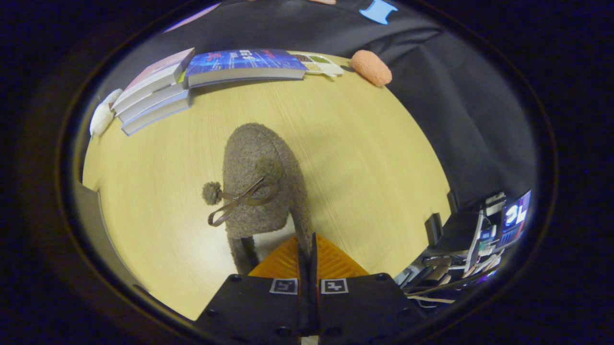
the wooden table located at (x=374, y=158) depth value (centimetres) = 27.7
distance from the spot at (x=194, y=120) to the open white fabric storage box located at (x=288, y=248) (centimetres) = not in the image
